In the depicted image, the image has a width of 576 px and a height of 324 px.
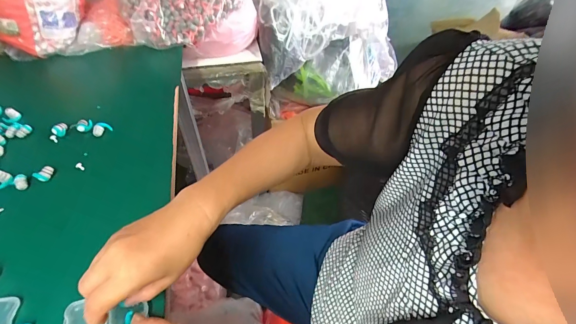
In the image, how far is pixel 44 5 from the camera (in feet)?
1.801

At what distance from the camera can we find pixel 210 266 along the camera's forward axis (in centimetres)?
61.3

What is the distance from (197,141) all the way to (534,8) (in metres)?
2.138

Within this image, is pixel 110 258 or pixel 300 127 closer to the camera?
pixel 110 258

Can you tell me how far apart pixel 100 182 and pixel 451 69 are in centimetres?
46.0

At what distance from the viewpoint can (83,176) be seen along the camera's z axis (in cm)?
42.4

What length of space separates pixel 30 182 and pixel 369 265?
0.444 m

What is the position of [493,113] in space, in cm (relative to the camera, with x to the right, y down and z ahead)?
(14.1, -3.3, 20.6)

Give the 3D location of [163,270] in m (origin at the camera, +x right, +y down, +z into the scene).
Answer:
(-0.111, 0.097, 0.268)

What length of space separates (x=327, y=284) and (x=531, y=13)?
2212mm

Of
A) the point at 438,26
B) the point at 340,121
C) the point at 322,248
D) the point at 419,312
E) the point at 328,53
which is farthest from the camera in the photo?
the point at 438,26

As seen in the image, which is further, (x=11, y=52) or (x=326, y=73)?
(x=326, y=73)

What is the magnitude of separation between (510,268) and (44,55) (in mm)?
778

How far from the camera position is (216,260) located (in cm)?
57.8

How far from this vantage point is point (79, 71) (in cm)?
61.8

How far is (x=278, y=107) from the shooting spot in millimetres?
976

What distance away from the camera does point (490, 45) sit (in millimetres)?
227

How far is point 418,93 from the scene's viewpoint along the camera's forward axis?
258mm

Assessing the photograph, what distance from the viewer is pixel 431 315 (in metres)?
0.249

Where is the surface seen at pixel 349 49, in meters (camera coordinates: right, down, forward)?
(0.184, -0.336, 0.893)

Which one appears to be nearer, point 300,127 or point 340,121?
point 340,121

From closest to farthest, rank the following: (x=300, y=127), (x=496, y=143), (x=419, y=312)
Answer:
(x=496, y=143)
(x=419, y=312)
(x=300, y=127)

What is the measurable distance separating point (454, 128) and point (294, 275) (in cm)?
37.3
